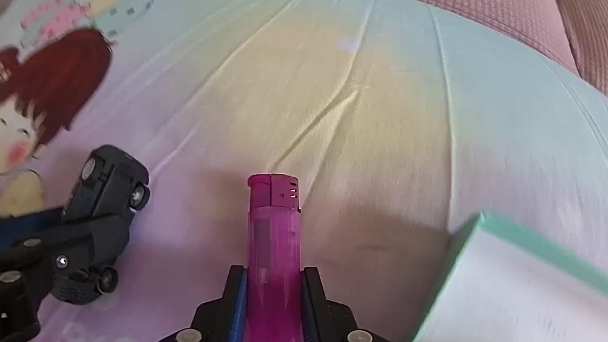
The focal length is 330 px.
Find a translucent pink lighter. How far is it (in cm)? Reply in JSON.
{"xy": [272, 257], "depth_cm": 11.5}
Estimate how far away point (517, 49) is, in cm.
16.3
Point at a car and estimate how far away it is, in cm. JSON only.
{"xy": [110, 183], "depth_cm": 13.2}
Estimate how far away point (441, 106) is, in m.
0.15
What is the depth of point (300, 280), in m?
0.12
